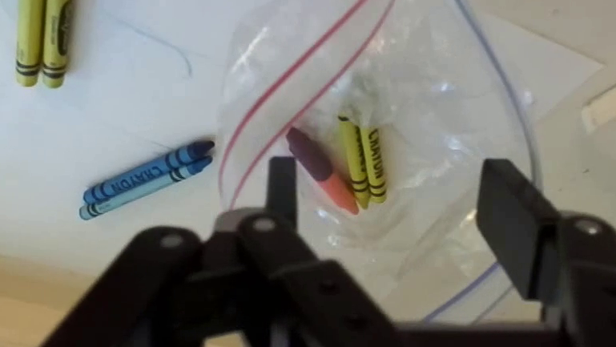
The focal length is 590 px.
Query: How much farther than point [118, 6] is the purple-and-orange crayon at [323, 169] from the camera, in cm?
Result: Around 6.5 cm.
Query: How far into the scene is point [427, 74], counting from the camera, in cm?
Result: Around 23.2 cm.
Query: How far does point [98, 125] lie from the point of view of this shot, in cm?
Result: Around 26.3 cm.
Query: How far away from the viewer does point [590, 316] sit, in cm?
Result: Around 9.3 cm.
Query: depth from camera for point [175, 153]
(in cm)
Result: Around 27.2 cm.
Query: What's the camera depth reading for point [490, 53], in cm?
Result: Around 22.2 cm.
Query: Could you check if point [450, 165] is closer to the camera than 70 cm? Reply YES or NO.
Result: YES.
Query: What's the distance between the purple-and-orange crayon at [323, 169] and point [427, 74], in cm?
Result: Around 6.9 cm.
